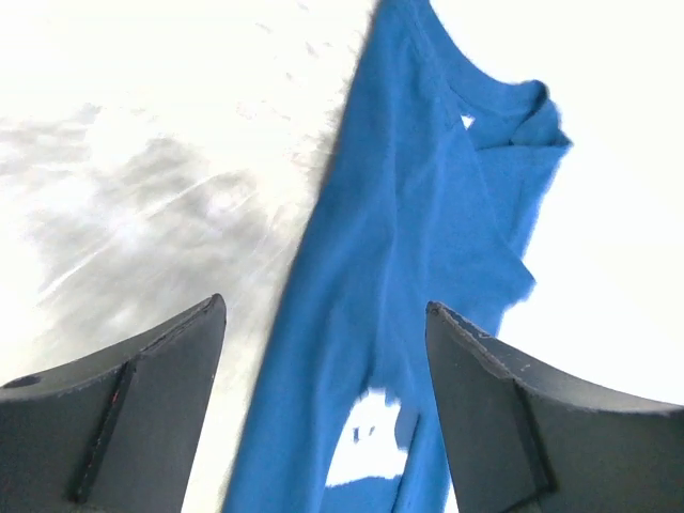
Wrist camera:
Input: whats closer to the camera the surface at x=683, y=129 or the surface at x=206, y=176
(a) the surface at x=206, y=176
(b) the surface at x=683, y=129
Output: (a) the surface at x=206, y=176
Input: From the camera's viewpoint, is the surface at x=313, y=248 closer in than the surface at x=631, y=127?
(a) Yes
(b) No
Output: (a) Yes
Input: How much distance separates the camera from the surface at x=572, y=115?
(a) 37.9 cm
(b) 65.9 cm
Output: (a) 37.9 cm
